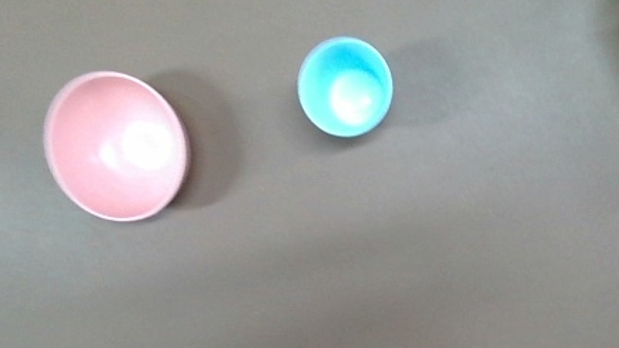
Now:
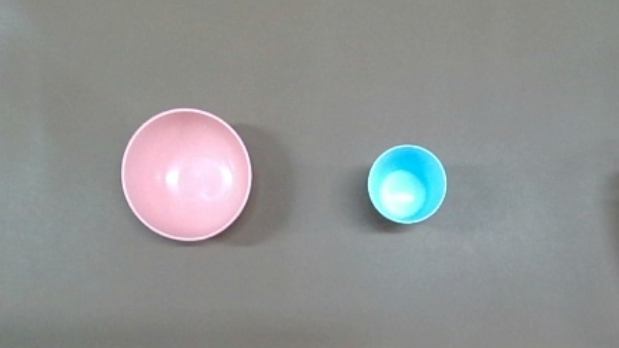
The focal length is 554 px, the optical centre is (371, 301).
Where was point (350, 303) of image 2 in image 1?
[333, 236]
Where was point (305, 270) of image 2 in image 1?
[277, 213]
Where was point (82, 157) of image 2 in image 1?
[19, 159]
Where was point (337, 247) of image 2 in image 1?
[302, 179]
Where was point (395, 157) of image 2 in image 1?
[328, 60]
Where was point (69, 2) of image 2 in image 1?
out of view
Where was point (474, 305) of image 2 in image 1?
[470, 203]
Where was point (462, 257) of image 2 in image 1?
[443, 151]
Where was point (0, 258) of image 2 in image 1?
out of view
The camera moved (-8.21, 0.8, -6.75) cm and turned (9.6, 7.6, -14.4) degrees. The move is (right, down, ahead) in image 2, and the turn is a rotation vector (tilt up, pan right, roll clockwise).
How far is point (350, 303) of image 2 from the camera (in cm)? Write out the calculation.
In image 1: (333, 236)
Lens distortion: small
Corrected for the turn = (333, 236) rotated by (-9.6, -7.6, 14.4) degrees = (265, 311)
Parallax in x = 265 − 350 = -85 px
Pixels from centre = 265 − 371 = -106 px
Depth = (focal length × move right − pixels from centre × move ahead) ÷ parallax = (554 × (-8.21) − (-106) × (-6.75)) ÷ (-85) = (-4548.34 − 715.5) ÷ (-85) = -5263.84 ÷ (-85) = 61.9 cm
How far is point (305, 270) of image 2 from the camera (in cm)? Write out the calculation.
In image 1: (277, 213)
Lens distortion: small
Corrected for the turn = (277, 213) rotated by (-9.6, -7.6, 14.4) degrees = (216, 274)
Parallax in x = 216 − 305 = -89 px
Pixels from centre = 216 − 371 = -155 px
Depth = (focal length × move right − pixels from centre × move ahead) ÷ parallax = (554 × (-8.21) − (-155) × (-6.75)) ÷ (-89) = (-4548.34 − 1046.25) ÷ (-89) = -5594.59 ÷ (-89) = 62.9 cm
